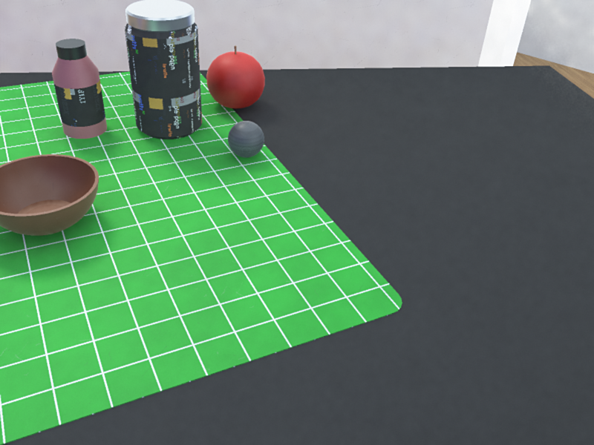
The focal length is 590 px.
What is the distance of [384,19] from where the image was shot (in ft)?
3.66

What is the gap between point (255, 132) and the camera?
632 millimetres

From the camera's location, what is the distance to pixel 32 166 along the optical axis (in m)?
0.56

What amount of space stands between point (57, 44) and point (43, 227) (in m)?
0.24

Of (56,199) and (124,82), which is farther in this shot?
(124,82)

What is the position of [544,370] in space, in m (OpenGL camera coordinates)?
(0.179, -0.107, -0.428)

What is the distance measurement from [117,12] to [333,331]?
31.89 inches

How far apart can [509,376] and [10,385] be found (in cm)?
34.4

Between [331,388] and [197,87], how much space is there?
395 mm

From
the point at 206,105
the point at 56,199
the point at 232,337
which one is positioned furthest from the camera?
the point at 206,105

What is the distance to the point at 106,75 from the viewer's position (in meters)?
0.82

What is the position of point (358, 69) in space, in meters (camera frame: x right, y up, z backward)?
(0.092, 0.230, -0.889)

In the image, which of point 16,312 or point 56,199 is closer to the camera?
point 16,312

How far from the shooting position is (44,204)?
21.91 inches

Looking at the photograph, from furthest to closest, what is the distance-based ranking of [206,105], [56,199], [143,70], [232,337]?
1. [206,105]
2. [143,70]
3. [56,199]
4. [232,337]

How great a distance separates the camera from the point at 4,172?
21.32 inches

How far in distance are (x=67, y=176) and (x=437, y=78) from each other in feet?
1.82

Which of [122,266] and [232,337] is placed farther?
[122,266]

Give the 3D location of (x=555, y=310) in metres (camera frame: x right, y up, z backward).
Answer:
(0.210, -0.071, -0.480)

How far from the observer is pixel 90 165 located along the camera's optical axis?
1.798 ft

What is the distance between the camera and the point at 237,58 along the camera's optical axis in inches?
28.19

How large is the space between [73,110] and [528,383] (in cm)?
52.7

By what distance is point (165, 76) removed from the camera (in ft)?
2.07
